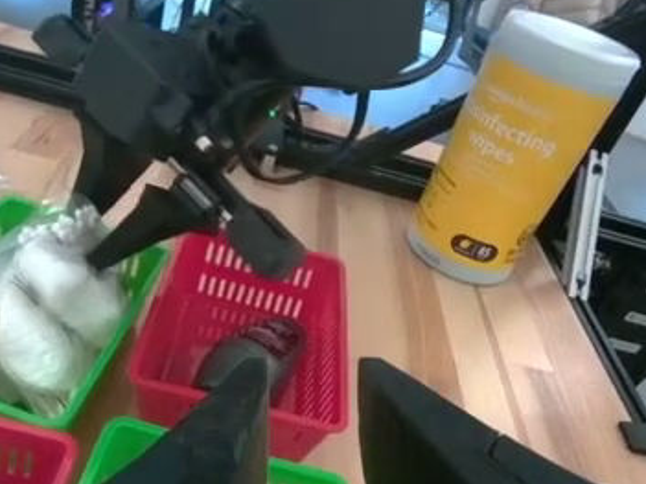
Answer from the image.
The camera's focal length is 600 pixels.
The depth of pixel column 190, row 348 is 38.0 centimeters.
The picture puts pixel column 289, row 240 at a depth of 28.9 centimeters.
The depth of pixel column 256, row 127 is 30.0 centimeters.
Out of pixel column 475, row 105 and pixel column 466, row 444, closest to the camera is pixel column 466, row 444.
In this image, the depth of pixel column 177, row 13 is roughly 285.4 centimeters.
Measured point to point, pixel column 466, row 444 and pixel column 190, row 348 are 32.8 centimeters apart.
